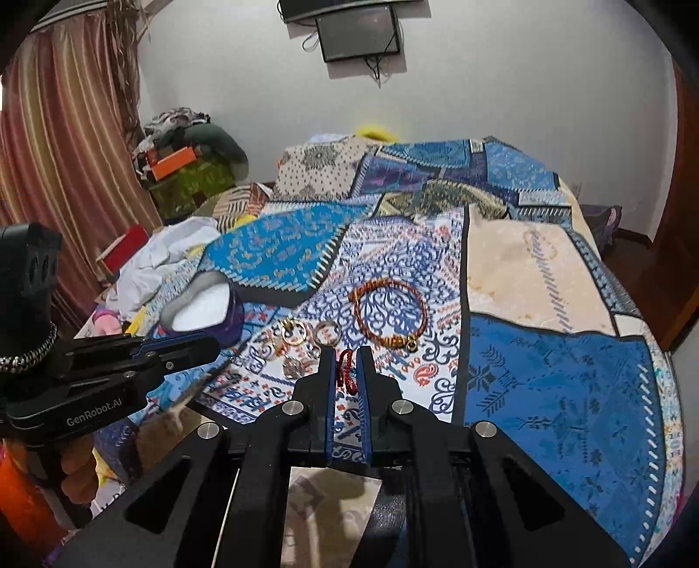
Query: What's the difference between how far the spot at pixel <408, 127> is and how far the spot at pixel <422, 270> is from the camera in cm? Digits only.
Result: 100.8
Query: So which is further, the spot at pixel <236, 68> or the spot at pixel <243, 156>?
Result: spot at pixel <243, 156>
Query: What's the distance from my viewpoint to the spot at pixel <201, 268> in cm? Digits only.
Result: 37.4
Query: I'm checking: the spot at pixel <419, 176> further than 100 centimetres from the camera? Yes or no?
Result: No
Query: Could you estimate how far the spot at pixel <341, 143> is from the camera in cm? Digits only.
Result: 67.7
Query: How far apart, point to point, are the spot at pixel <419, 176> and the spot at pixel <236, 68> in cm? Digits only.
Result: 148.6
